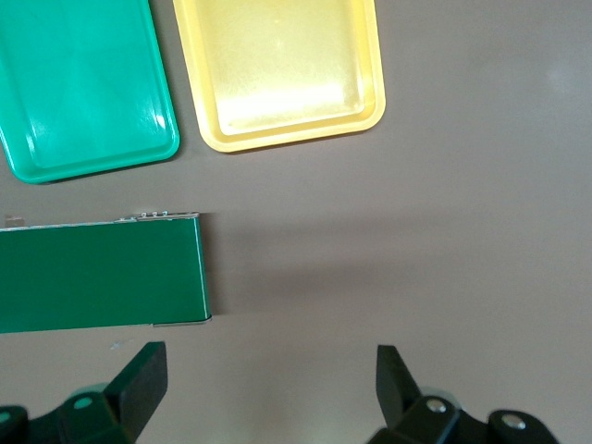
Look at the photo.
Q: up or down, gripper frame, gripper line to the yellow tray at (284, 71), how far
Measure in cm. No need to be exact.
A: 24 cm up
Q: Where along the depth axis is the yellow tray, counting from the camera in cm? No need to be exact.
A: approximately 51 cm
